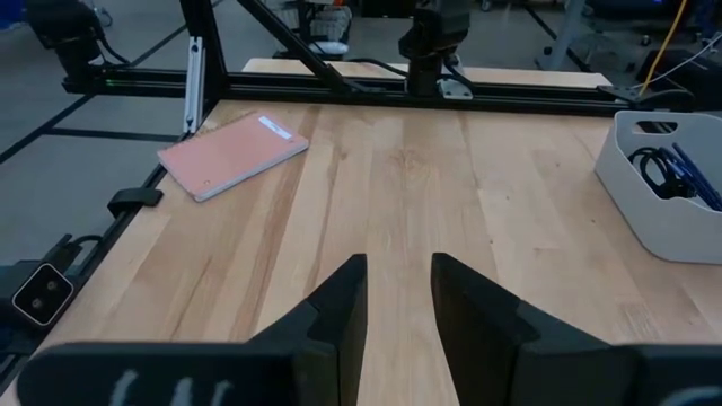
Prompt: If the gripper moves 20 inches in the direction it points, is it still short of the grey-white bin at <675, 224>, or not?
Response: No

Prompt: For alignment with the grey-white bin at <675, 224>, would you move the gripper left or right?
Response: Right

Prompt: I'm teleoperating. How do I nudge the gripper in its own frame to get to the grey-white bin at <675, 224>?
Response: Right by 11.8 inches / down by 3.5 inches / forward by 9.2 inches

